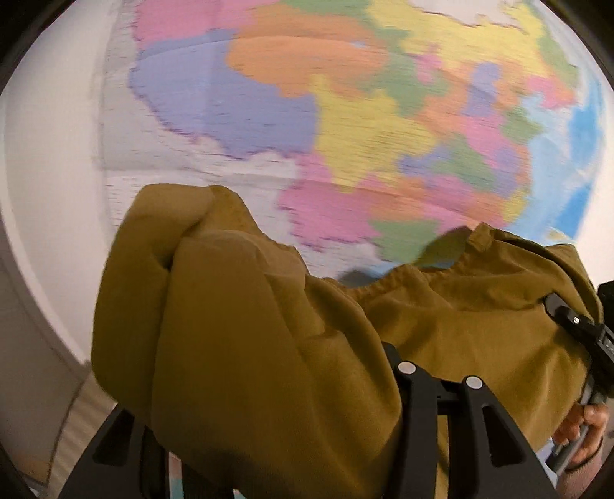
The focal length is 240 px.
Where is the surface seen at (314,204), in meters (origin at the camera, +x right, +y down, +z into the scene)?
(0.008, -0.076, 0.296)

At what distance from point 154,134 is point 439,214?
418 mm

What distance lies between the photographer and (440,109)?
0.689 ft

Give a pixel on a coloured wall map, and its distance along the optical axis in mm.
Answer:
(345, 115), 231 mm

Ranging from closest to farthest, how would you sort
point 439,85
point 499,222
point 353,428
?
point 353,428 < point 439,85 < point 499,222

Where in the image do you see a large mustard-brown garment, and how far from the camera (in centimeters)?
(269, 326), 7.0 centimeters

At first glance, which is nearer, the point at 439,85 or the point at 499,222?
the point at 439,85

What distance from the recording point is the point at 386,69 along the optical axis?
19.2cm

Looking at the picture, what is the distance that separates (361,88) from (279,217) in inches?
7.73

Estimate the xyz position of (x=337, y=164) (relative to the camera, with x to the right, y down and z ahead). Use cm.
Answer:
(3.6, -11.9, 26.5)

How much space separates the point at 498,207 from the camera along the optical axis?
27.1 cm

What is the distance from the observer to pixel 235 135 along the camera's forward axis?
25.0 cm

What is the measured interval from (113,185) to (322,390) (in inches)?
17.29

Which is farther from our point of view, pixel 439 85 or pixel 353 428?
pixel 439 85

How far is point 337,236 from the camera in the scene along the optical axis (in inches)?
12.62

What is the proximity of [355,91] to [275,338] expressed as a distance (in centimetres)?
27.0

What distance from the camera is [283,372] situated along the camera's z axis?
0.062 m

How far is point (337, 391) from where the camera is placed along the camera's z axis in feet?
0.211

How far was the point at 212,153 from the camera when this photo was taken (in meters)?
0.262
